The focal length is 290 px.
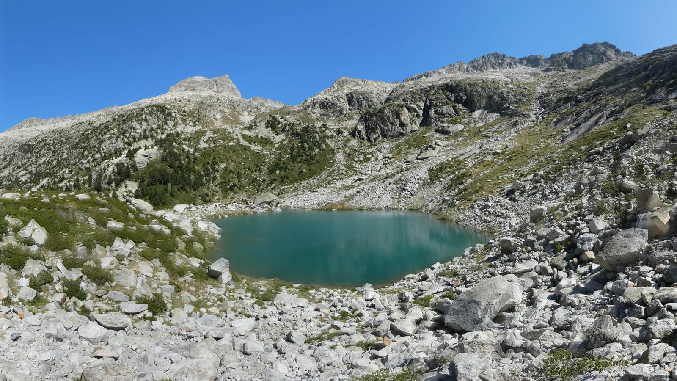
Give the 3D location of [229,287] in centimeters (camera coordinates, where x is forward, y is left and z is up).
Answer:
(1847, 680, -605)

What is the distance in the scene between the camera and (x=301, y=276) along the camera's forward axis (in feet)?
80.2

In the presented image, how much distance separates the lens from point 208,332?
12.3 metres

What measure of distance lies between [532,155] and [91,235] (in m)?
75.4

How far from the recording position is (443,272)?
20141 millimetres

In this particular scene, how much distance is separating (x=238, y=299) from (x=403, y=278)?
12.2m

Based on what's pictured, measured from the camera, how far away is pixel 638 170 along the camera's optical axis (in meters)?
19.6

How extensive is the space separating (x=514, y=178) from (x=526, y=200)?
15986mm

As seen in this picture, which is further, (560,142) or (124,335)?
(560,142)

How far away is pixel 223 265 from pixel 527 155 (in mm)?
70342

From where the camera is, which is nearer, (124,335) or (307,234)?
(124,335)

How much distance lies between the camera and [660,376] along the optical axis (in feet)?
15.9

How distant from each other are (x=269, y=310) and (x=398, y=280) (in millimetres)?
11549

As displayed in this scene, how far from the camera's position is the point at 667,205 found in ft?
39.3

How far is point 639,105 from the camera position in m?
66.4

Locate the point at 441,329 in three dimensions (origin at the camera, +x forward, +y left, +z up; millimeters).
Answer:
(11289, -3927, -5304)

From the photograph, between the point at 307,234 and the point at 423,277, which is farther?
the point at 307,234

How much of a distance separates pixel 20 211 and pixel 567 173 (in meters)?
55.4

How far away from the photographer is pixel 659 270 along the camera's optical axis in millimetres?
8969

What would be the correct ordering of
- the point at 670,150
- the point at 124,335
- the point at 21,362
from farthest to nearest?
the point at 670,150 → the point at 124,335 → the point at 21,362

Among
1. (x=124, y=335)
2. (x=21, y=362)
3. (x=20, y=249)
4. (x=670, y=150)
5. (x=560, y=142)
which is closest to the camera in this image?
(x=21, y=362)

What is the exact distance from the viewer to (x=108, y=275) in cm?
1488

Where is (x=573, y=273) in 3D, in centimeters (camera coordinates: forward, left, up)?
(1227, -979, -344)
